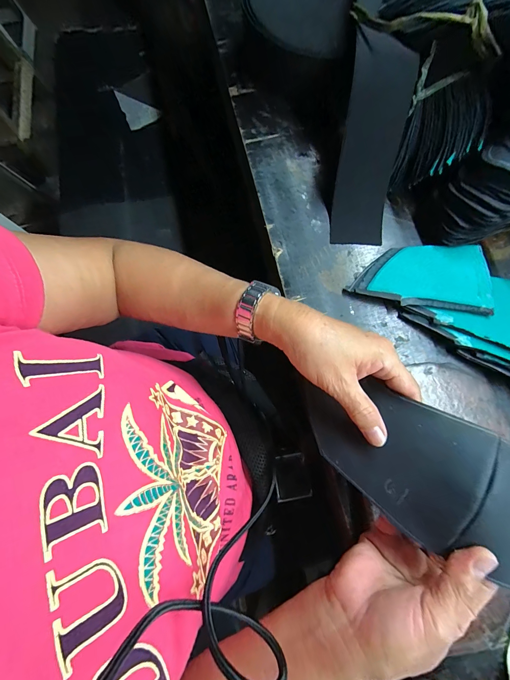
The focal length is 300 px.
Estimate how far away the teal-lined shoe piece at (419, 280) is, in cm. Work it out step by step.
Edge pixels: (344, 290), (494, 307)
Actual span ≈ 18.0 cm
Span in the image = √((494 - 344)² + (307 - 290)²) = 151 px
Distance = focal length × actual span / span in the image = 300 × 18.0 / 151 = 35.8 cm
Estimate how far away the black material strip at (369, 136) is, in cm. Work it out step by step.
Edge pixels: (388, 35), (357, 244)
Actual span ≈ 24.5 cm
Span in the image = √((388 - 357)² + (244 - 35)²) = 211 px
Distance = focal length × actual span / span in the image = 300 × 24.5 / 211 = 34.8 cm
